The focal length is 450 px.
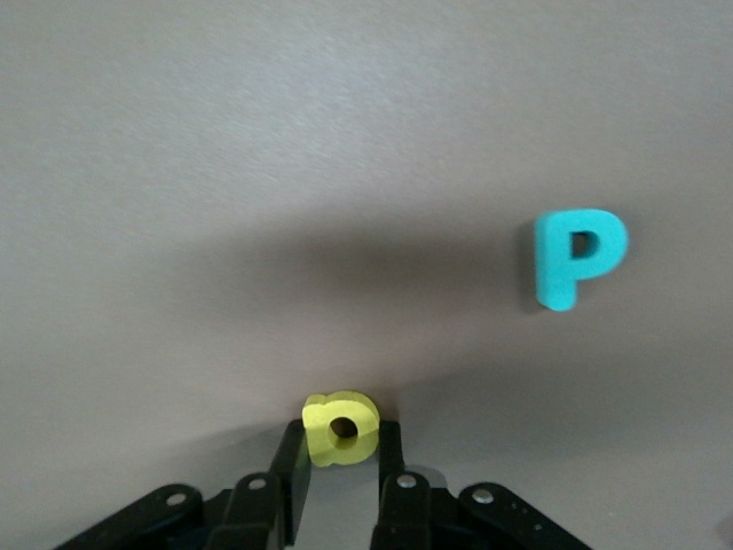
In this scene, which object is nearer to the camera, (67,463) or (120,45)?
(120,45)

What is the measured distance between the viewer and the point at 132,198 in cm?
13.8

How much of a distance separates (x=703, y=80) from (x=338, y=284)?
126mm

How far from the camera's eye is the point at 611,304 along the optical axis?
146mm

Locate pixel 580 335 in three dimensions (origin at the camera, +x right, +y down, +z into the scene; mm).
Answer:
(70, 18, 148)

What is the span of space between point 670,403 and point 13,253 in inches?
8.91

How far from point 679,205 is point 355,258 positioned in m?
0.104

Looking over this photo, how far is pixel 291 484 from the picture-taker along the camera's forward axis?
0.126 meters

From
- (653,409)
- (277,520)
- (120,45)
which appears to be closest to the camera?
(277,520)

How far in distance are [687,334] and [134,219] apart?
0.608 feet

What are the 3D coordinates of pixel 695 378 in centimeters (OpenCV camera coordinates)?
(11.2, 3.4, 15.1)

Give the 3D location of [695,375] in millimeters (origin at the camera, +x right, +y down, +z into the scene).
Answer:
(112, 33, 151)

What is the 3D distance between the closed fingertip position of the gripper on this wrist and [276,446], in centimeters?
2.4

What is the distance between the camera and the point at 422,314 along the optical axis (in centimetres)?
14.6

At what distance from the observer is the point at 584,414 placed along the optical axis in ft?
0.505

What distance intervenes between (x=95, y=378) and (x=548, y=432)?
0.518 feet

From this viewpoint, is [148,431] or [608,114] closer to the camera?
[608,114]

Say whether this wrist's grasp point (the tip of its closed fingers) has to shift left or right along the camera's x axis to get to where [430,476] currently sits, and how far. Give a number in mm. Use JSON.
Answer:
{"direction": "right", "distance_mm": 32}

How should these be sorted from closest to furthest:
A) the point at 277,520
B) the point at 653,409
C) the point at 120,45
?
the point at 277,520 < the point at 120,45 < the point at 653,409

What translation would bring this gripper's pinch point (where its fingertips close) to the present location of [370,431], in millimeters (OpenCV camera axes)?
(10, -12, -17)

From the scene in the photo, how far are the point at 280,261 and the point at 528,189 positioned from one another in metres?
0.082

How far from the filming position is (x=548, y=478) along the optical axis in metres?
0.159

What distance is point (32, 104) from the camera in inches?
5.23

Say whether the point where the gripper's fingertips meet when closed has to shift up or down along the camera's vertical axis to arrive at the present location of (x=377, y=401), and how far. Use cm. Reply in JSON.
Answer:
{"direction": "up", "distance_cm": 2.0}

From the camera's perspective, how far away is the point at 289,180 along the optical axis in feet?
0.451

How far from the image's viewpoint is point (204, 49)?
0.425 feet

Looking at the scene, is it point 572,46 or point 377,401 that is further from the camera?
point 377,401
